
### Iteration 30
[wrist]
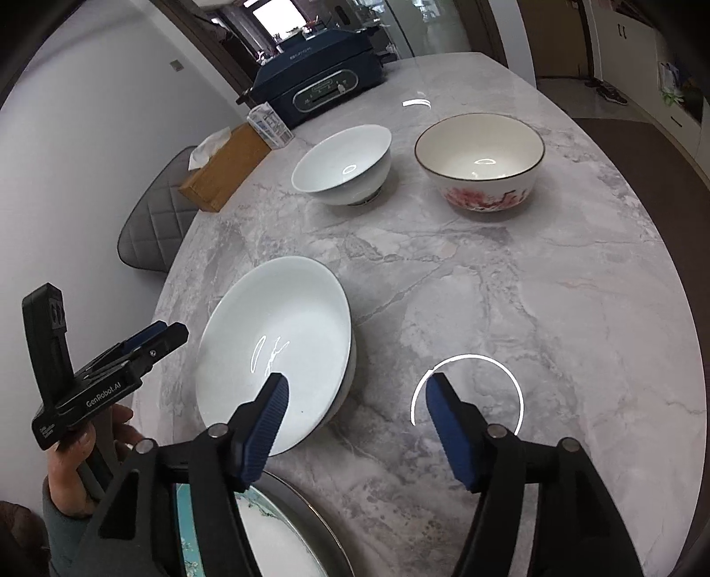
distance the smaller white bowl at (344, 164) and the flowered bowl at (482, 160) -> 16.3 cm
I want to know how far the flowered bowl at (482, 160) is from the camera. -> 23.5 cm
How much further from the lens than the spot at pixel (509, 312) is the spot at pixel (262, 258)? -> 16.0 cm
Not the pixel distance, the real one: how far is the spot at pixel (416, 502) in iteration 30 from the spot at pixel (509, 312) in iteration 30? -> 14.9 cm

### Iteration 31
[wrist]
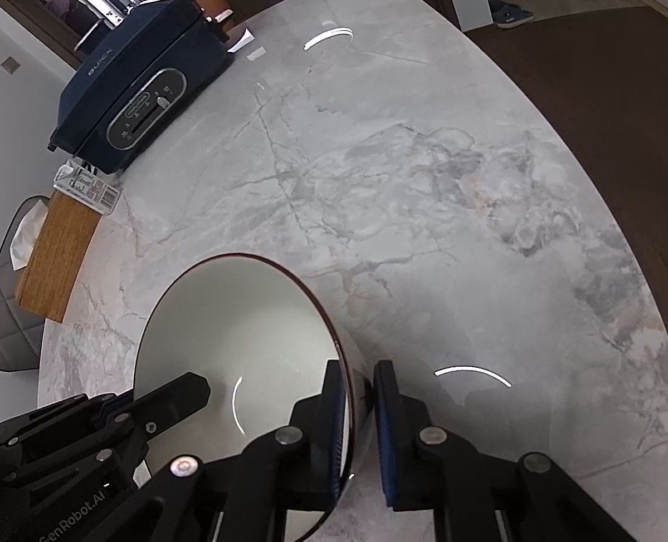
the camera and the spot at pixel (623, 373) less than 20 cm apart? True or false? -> True
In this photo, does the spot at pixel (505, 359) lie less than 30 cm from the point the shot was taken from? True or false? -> True
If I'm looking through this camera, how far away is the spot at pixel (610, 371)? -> 11.4 cm

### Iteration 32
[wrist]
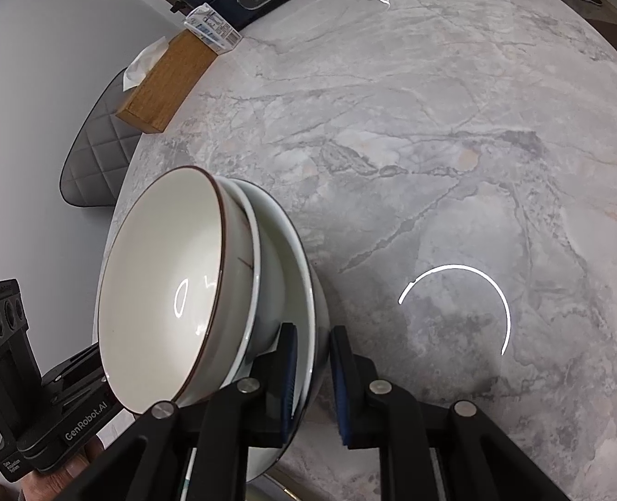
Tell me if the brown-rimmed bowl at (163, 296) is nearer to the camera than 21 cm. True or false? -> True
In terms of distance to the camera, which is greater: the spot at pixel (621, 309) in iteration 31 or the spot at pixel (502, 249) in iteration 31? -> The spot at pixel (502, 249) in iteration 31
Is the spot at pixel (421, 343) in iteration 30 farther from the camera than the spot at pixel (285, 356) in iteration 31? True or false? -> True
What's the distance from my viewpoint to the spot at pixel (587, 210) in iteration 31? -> 14.7 cm
